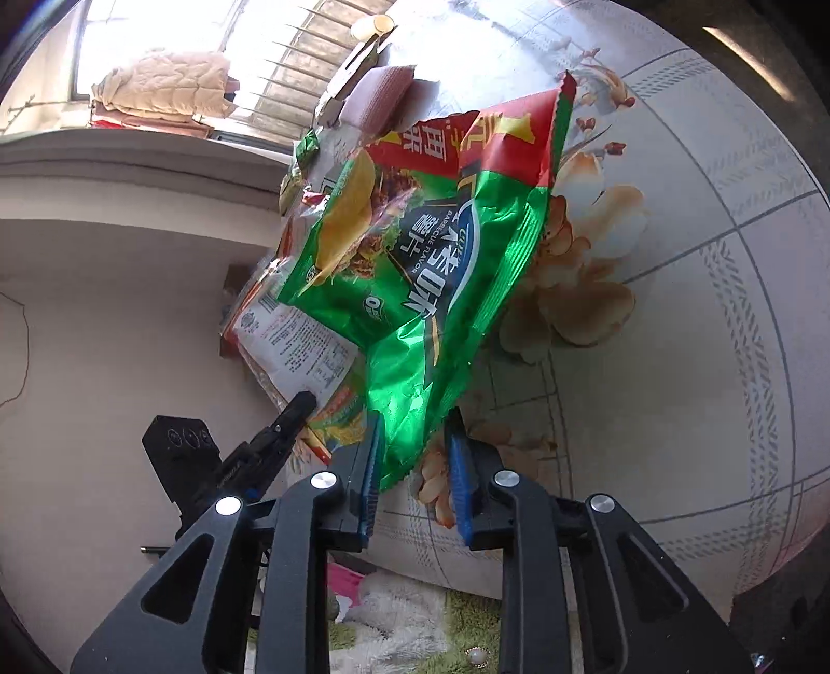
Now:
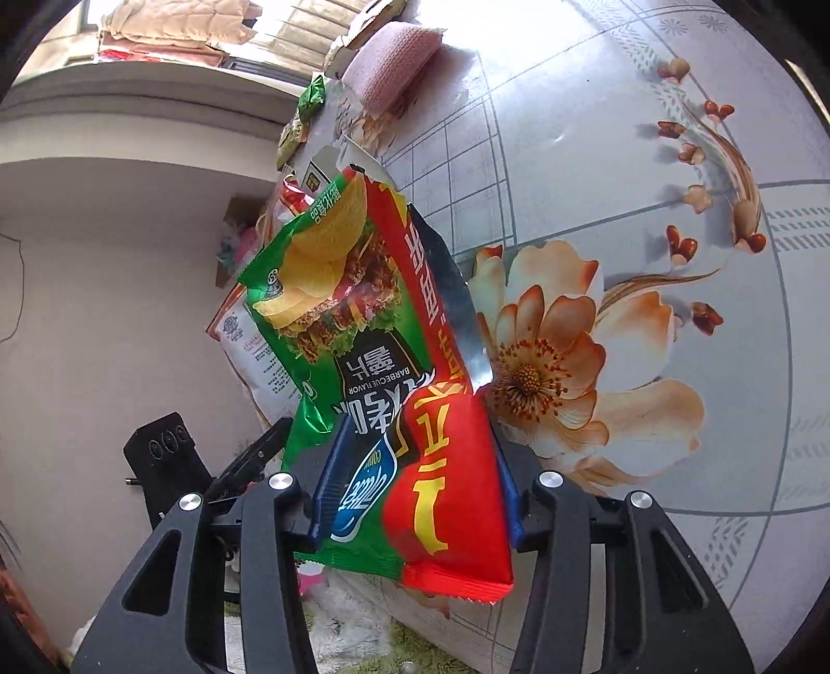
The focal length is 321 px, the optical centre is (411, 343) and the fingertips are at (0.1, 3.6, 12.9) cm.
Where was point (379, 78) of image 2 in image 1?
[372, 106]
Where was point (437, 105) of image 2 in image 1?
[418, 116]
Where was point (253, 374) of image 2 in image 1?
[271, 358]
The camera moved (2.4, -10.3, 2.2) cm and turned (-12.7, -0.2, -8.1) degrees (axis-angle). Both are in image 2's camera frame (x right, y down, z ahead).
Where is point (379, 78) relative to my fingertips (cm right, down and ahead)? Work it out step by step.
Match in image 1: (372, 106)
Lens distortion: too large to triangulate
Depth by eye ≈ 19.2 cm
Right of the camera ≈ -2.6 cm
Down from the camera ≈ -21.4 cm
Offset = (right, down, depth) - fingertips = (-2.6, -21.4, 19.2) - (0.1, 3.6, 12.9) = (-2.7, -25.0, 6.3) cm
Would the fingertips close on that exact spot? no
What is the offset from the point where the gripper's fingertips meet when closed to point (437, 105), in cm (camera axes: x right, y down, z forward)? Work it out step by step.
Match in image 1: (418, 116)
Lens distortion: too large to triangulate
Depth by eye ≈ 18.9 cm
Right of the camera ≈ 1.9 cm
Down from the camera ≈ -17.6 cm
Offset = (right, down, depth) - fingertips = (1.9, -17.6, 18.9) - (0.1, 3.6, 12.9) = (1.8, -21.2, 6.0) cm
Would the fingertips close on that exact spot? no
